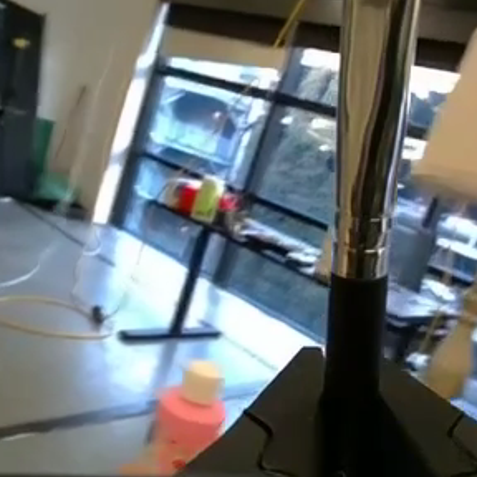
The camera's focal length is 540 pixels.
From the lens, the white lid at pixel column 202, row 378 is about 37.1 cm away.
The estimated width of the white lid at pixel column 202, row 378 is 2.9 cm.
